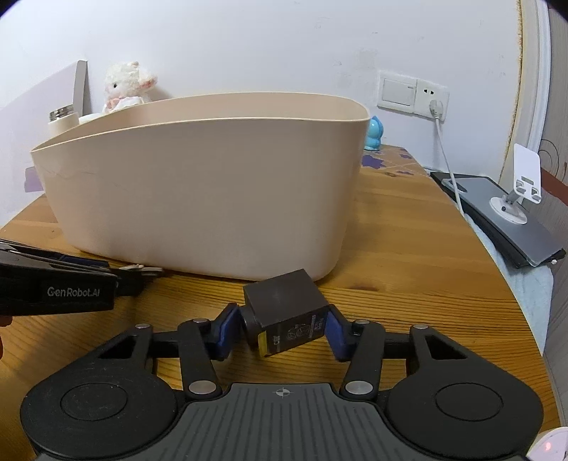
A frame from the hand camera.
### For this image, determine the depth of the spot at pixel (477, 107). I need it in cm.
Maybe 44.6 centimetres.

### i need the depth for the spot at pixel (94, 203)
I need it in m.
Roughly 0.153 metres from the viewpoint.

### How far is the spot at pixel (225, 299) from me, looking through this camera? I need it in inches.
Approximately 7.1 inches.

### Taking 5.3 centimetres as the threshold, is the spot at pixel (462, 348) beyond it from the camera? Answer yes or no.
yes

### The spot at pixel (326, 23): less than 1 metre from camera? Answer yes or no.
yes

